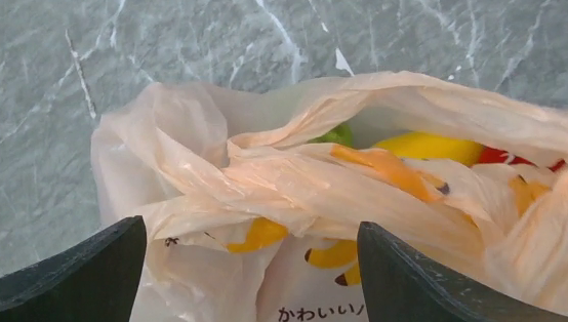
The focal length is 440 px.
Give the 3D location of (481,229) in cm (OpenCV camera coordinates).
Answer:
(7.8, 2.7, 17.6)

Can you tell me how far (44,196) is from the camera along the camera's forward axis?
0.391 meters

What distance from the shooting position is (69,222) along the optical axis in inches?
15.02

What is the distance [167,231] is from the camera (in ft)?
0.568

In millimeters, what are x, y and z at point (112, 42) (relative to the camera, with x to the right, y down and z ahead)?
(-167, -114, 426)

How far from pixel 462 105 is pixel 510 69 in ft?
0.744

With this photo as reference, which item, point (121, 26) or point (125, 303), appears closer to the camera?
point (125, 303)

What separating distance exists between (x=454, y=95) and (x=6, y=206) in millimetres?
393

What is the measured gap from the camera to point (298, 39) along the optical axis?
0.401 metres

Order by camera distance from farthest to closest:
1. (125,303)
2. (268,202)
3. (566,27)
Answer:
1. (566,27)
2. (268,202)
3. (125,303)

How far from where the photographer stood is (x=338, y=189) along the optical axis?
0.170 m

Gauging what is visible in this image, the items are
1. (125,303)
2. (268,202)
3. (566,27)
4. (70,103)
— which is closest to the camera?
(125,303)

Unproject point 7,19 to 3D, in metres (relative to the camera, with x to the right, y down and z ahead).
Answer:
(-0.287, -0.146, 0.451)

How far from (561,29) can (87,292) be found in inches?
16.14

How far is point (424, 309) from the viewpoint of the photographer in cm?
8.8

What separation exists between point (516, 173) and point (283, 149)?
0.099 m

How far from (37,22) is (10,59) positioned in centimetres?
4.7

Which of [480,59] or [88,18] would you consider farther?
[88,18]

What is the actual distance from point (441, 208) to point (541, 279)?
45 mm

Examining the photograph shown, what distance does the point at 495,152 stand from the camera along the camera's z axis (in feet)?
0.653

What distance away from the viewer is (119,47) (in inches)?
16.69

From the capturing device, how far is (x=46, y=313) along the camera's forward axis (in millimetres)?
83

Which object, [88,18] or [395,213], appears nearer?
[395,213]
